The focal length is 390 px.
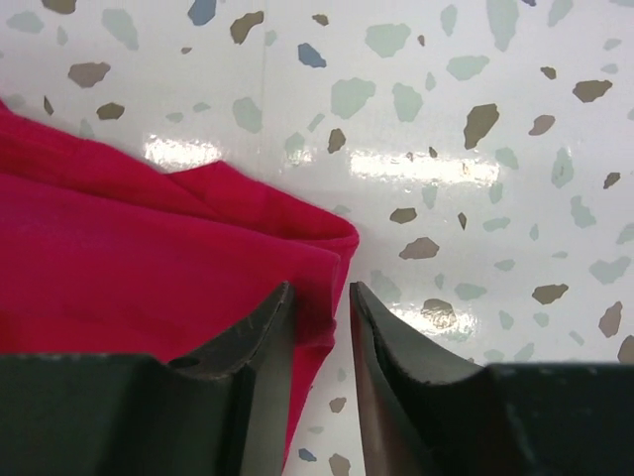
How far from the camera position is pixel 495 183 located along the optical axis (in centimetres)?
20.3

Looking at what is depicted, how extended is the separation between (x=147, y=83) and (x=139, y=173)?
0.045 metres

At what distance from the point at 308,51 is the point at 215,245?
0.106m

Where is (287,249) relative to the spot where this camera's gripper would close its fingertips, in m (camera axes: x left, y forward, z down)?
(0.014, 0.015, -0.016)

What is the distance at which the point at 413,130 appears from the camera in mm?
199

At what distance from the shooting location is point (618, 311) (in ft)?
0.708

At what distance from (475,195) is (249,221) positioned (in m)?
0.118

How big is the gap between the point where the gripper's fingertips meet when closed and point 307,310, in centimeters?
1.9

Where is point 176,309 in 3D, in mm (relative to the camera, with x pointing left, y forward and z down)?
(70, 184, 31)

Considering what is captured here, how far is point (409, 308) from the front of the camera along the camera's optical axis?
0.704ft

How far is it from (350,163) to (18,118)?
164 millimetres

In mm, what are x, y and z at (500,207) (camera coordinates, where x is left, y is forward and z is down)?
(-93, 206, -19)

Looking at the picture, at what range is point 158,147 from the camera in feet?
0.654

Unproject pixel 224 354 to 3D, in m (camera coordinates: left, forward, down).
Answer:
(0.020, 0.079, 0.022)

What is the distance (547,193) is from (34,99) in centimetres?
26.9

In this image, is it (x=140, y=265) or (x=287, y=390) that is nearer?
(x=287, y=390)

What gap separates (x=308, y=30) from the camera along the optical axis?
0.190m

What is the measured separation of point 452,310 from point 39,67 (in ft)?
0.814

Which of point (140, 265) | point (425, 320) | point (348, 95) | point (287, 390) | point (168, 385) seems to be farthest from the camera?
point (425, 320)

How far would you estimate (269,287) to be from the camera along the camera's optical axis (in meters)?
0.172

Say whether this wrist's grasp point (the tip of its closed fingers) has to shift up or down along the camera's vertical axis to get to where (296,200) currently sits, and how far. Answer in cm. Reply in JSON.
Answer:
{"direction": "up", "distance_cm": 4.0}

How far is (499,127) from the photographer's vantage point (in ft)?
0.651

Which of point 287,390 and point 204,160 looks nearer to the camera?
point 287,390

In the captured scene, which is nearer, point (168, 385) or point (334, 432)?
point (168, 385)

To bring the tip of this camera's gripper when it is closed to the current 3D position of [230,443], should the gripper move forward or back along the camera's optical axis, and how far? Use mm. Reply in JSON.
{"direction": "back", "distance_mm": 90}

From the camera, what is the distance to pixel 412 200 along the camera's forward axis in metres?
0.205

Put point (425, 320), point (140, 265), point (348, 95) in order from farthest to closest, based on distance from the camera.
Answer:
1. point (425, 320)
2. point (348, 95)
3. point (140, 265)
